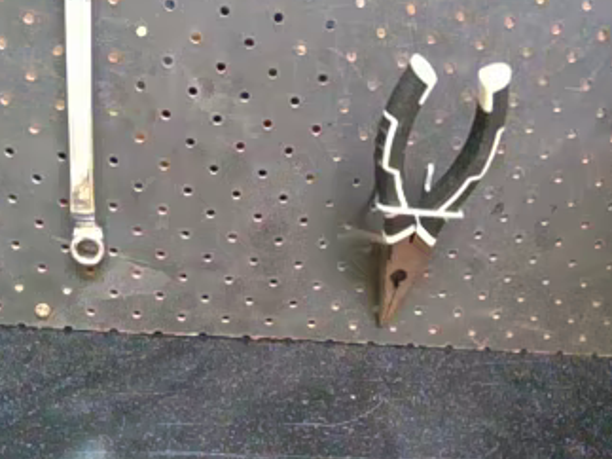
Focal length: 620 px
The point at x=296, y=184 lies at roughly 33 cm from the camera.
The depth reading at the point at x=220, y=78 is 31 cm.
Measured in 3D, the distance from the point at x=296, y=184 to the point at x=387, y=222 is 5 cm.
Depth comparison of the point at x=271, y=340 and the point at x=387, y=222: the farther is the point at x=271, y=340.
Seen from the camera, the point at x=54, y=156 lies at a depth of 31 cm.
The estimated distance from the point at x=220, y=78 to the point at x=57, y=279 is 14 cm.
